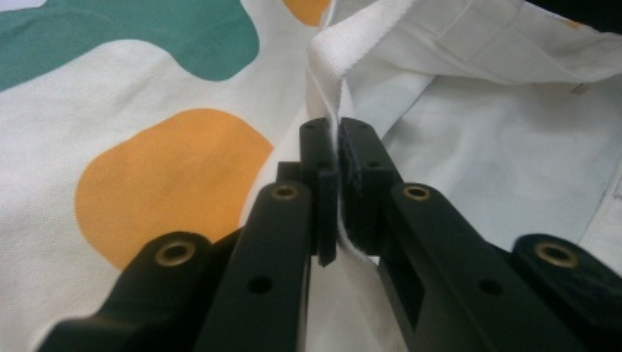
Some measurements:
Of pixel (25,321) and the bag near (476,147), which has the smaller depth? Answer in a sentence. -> The nearer one is pixel (25,321).
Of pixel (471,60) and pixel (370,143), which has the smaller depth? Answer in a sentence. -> The nearer one is pixel (370,143).
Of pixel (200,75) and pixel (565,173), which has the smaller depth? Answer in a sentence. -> The nearer one is pixel (200,75).
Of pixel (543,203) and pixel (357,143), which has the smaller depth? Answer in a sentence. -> The nearer one is pixel (357,143).
